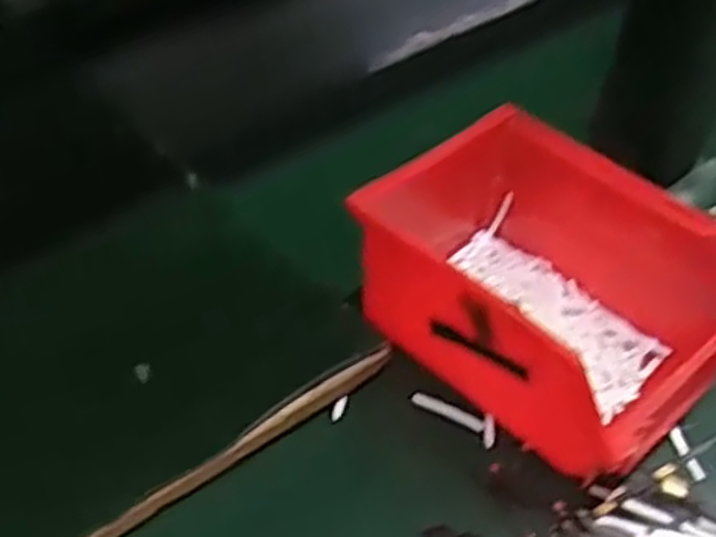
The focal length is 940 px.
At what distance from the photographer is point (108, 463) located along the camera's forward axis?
1.357 ft

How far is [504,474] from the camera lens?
1.218 ft

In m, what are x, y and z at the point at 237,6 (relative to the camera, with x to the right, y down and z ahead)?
(-0.114, -0.248, 0.889)

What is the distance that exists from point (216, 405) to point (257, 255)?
71 millimetres

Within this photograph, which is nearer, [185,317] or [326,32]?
[185,317]

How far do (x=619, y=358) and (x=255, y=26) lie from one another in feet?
1.916

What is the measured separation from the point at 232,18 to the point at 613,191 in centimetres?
56.8

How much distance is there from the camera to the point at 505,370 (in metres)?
0.370

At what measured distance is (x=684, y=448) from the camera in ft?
1.282

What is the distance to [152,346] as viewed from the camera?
0.427m

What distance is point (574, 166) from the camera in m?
0.420

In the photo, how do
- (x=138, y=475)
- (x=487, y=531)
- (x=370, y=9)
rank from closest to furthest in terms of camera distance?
(x=487, y=531) → (x=138, y=475) → (x=370, y=9)

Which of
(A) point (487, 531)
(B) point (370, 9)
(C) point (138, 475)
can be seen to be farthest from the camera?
(B) point (370, 9)

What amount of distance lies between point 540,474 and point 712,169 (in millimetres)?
242

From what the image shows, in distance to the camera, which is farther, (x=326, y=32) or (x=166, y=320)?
(x=326, y=32)

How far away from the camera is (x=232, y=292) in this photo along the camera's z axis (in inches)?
17.05

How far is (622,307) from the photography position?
0.436 metres

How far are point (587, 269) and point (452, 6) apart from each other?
0.471 meters

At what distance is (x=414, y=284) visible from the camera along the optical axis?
384mm

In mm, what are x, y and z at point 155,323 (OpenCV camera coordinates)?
(-93, 25, 431)

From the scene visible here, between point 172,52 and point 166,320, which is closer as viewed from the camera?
point 166,320

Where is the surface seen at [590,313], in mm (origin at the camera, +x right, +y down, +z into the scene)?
(107, 21, 435)

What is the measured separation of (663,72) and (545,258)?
0.351ft
